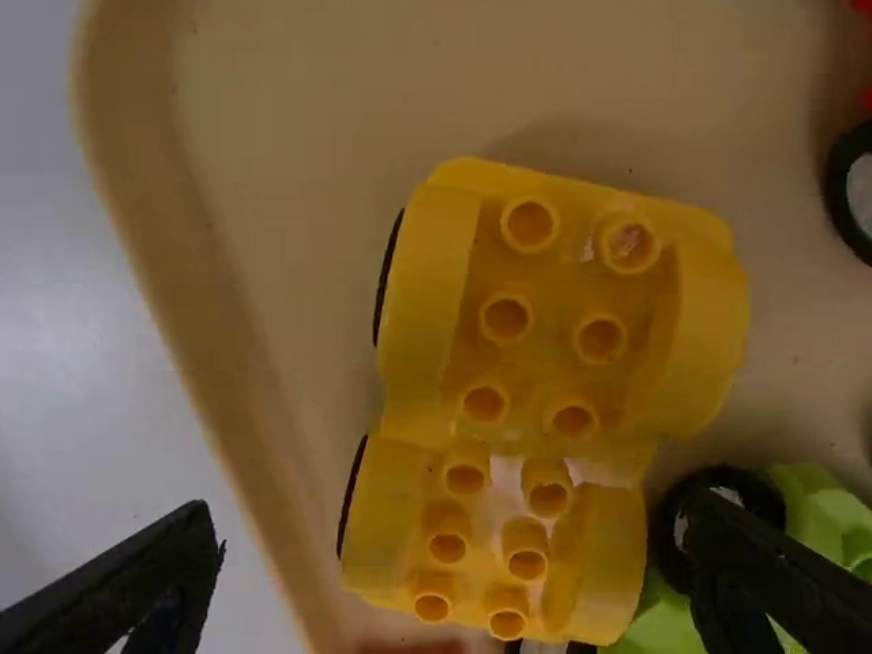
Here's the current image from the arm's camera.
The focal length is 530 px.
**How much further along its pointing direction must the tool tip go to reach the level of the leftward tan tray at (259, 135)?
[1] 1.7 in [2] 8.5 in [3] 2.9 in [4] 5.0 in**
1

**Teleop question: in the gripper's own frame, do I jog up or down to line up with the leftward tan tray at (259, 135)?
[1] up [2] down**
1

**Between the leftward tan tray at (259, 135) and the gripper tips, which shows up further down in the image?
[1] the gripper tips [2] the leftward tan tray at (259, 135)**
1

